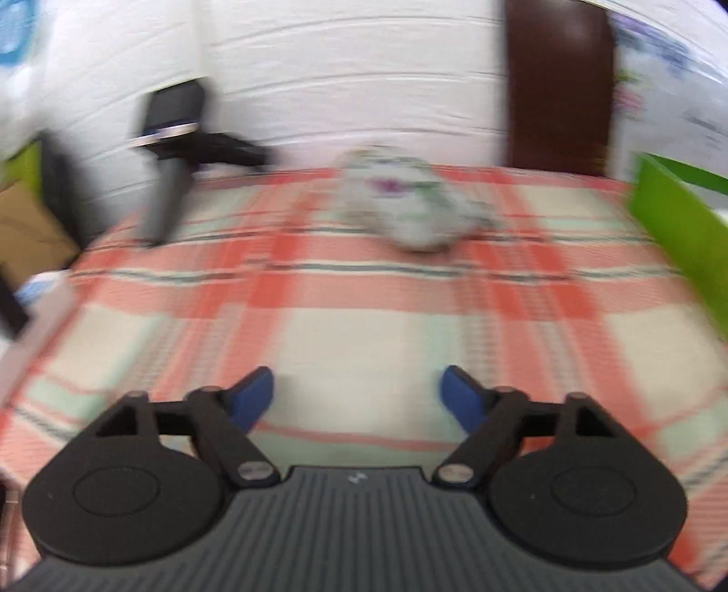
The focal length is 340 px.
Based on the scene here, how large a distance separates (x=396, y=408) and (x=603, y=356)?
120 mm

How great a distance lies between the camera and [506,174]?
35.1cm

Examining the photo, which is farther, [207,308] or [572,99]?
[572,99]

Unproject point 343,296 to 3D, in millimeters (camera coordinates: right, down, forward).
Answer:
(-7, 1, 204)

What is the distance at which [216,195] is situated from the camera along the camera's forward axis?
0.359m

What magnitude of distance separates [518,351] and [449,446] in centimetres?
6.6

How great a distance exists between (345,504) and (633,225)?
1.162 feet

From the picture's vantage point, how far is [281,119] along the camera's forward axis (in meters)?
0.388

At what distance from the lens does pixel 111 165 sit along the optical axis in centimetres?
42.7

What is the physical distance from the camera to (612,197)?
0.298 meters

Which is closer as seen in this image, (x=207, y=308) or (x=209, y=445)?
(x=209, y=445)

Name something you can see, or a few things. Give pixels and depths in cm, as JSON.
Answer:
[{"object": "white floral pouch", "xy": [405, 205], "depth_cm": 21.8}, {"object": "black stand", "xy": [178, 155], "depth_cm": 29.4}, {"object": "plaid tablecloth", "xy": [364, 318], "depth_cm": 18.9}]

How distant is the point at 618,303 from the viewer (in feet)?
0.574

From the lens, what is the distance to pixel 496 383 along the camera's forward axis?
14.9 centimetres

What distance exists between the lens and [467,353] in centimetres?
16.5

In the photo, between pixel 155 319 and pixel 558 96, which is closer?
pixel 155 319

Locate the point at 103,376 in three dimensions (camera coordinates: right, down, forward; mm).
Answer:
(-161, 53, 170)

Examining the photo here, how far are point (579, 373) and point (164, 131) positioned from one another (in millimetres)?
394
